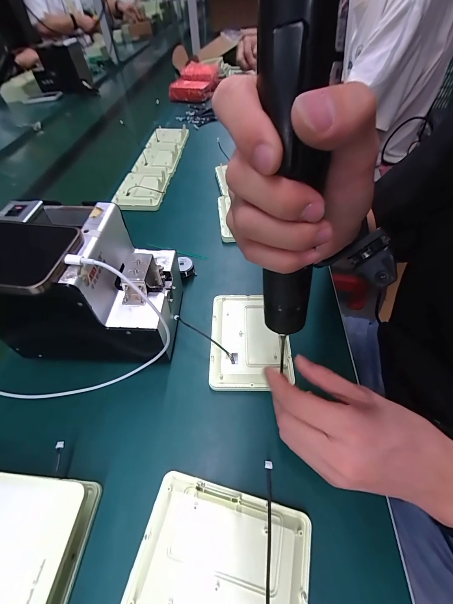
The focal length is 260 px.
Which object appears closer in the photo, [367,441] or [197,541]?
[367,441]

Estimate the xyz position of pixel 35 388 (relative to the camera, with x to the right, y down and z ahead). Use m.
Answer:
(-0.221, 0.099, 0.304)

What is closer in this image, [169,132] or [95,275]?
[95,275]

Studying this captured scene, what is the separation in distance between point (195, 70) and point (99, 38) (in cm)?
123.5

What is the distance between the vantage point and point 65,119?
0.909 meters

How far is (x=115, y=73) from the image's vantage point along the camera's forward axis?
4.741 ft

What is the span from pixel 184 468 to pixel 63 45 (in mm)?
1495

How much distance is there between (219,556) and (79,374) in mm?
231

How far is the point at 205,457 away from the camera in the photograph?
26.9cm

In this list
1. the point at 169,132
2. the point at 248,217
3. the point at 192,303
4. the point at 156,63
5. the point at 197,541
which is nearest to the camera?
the point at 248,217

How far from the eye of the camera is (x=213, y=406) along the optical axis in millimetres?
301

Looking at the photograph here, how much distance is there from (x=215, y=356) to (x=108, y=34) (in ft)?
5.964

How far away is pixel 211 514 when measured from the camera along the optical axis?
0.223 m

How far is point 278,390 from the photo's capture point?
0.227 m

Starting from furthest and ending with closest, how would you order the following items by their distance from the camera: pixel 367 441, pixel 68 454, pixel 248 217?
1. pixel 68 454
2. pixel 367 441
3. pixel 248 217

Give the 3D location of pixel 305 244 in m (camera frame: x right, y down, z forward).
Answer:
(0.045, -0.033, 0.152)

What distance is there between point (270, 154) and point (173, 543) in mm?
286

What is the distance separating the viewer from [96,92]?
1.091m

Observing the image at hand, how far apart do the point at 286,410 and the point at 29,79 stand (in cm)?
152.3

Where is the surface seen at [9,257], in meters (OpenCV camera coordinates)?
(-0.233, -0.047, 0.283)

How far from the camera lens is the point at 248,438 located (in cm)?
28.0

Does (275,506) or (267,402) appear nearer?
(275,506)

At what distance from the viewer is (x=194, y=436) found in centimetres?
28.2
